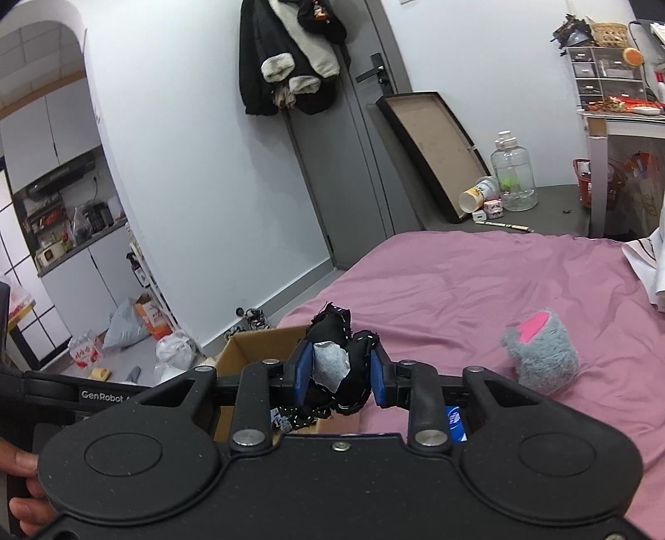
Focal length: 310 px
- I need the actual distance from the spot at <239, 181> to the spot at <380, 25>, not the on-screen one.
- 0.96 m
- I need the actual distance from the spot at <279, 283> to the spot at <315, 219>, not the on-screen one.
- 0.42 m
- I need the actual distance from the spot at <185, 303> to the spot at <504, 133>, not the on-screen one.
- 1.41 m
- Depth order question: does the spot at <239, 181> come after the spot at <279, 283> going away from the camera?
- No
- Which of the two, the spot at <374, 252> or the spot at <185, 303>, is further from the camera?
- The spot at <185, 303>
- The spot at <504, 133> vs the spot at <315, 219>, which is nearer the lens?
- The spot at <504, 133>
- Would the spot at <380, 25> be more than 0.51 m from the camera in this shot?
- Yes
